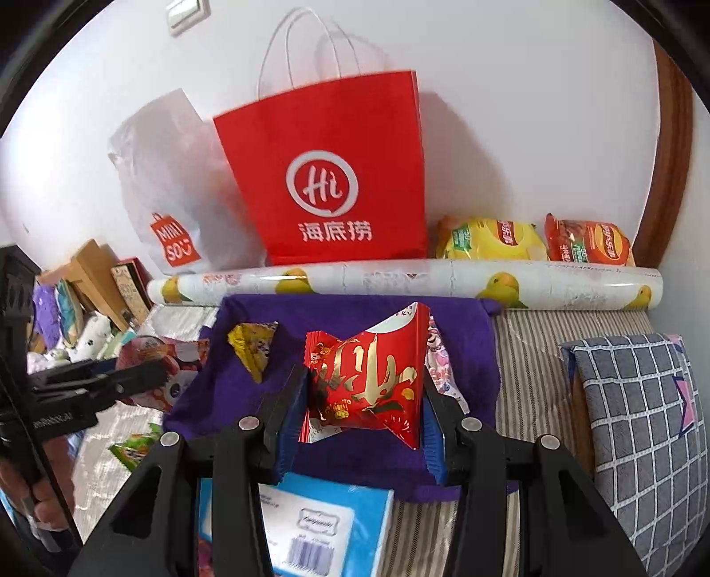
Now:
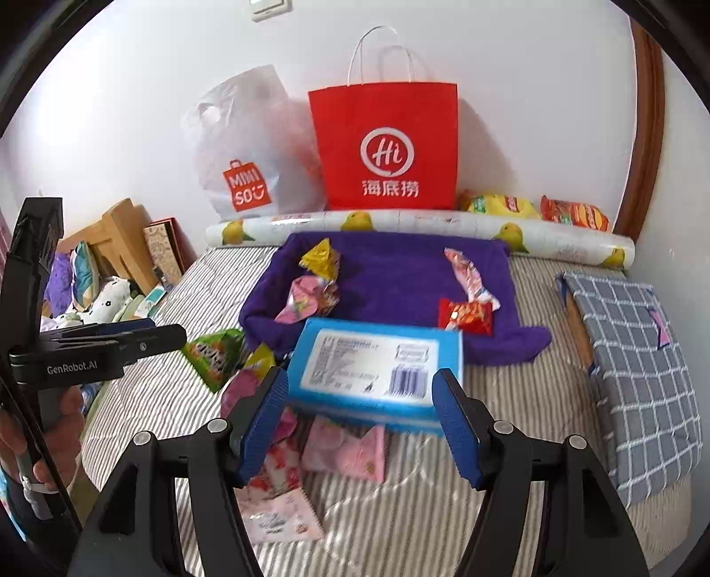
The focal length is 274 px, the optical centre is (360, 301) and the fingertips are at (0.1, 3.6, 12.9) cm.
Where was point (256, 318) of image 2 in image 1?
[177, 423]
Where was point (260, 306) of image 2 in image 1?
[181, 405]
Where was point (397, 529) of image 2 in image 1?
out of view
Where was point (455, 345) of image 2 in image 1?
[382, 504]
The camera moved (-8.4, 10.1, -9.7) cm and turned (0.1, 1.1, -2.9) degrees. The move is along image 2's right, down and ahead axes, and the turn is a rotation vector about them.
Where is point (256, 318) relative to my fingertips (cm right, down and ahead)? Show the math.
Same point in image 1: (177, 423)
Lens distortion: too large to triangulate
Depth by eye ≈ 31.3 cm
Right of the camera ≈ -12.6 cm
Down from the camera ≈ 2.0 cm
From the fingertips = (right, down, depth) - fingertips = (-12.6, 2.0, 31.3) - (0.1, 3.6, 12.9) = (-12.7, -1.6, 18.4) cm
Between the fingers? no
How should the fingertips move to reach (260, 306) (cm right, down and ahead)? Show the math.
Same point in image 1: (181, 405)
Lens distortion: too large to triangulate
Depth by eye ≈ 33.4 cm
Right of the camera ≈ -12.9 cm
Down from the camera ≈ 0.6 cm
From the fingertips = (right, down, depth) - fingertips = (-12.9, 0.6, 33.4) - (0.1, 3.6, 12.9) = (-13.0, -3.0, 20.5) cm
Between the fingers? no
